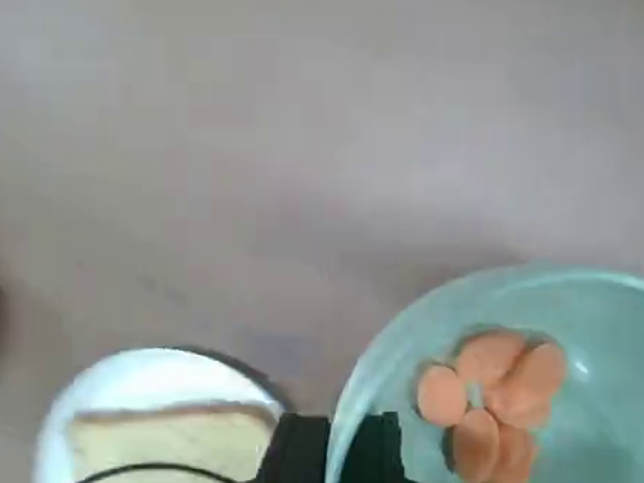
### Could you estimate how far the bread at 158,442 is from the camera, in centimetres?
approx. 33.7 cm

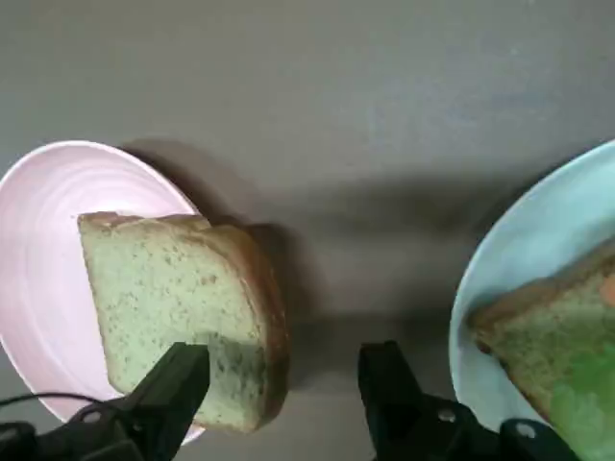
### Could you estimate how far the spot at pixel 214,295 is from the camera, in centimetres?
approx. 16.7 cm

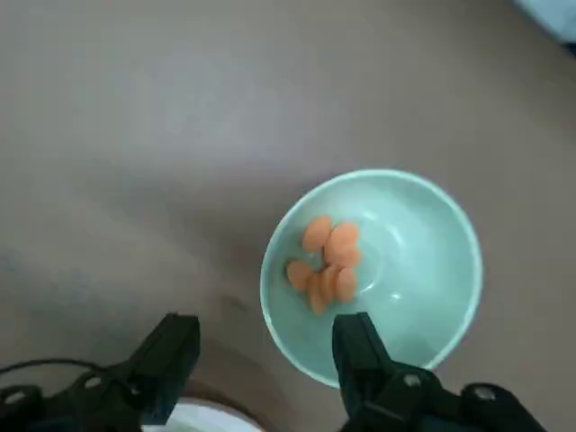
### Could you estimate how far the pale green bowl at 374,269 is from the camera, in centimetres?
approx. 23.2 cm

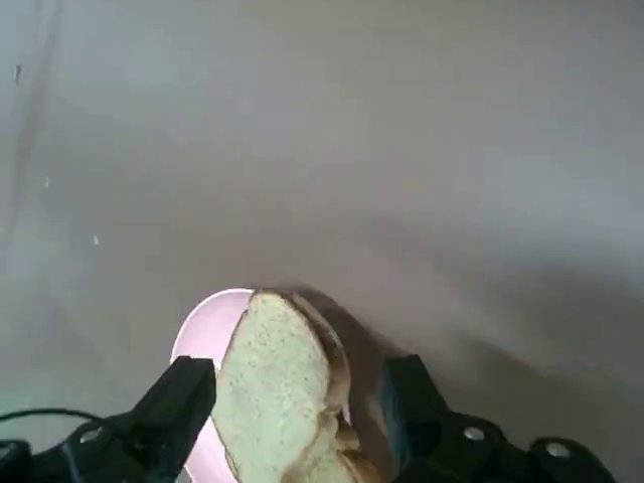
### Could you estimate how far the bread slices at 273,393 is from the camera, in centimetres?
approx. 27.0 cm

